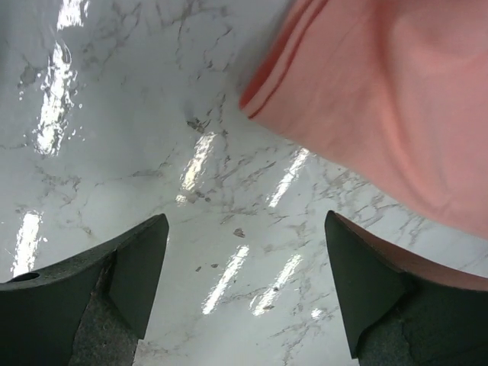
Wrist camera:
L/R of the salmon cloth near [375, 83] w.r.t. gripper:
right
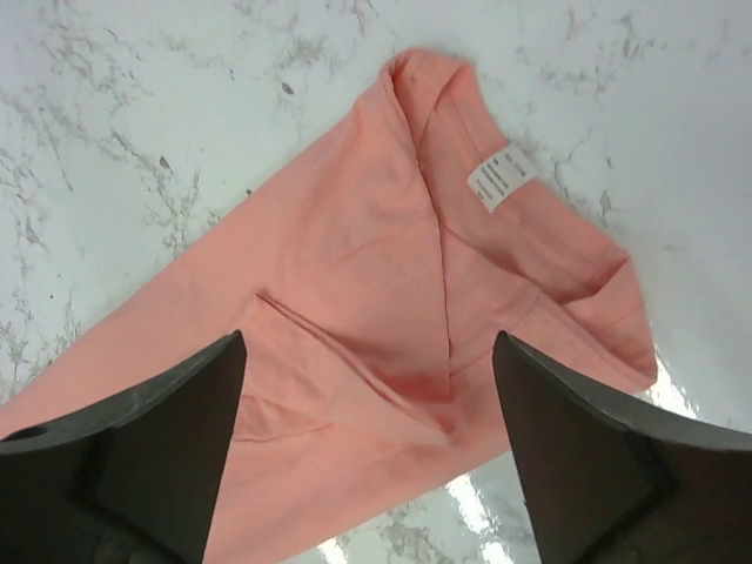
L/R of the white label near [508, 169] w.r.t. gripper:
right
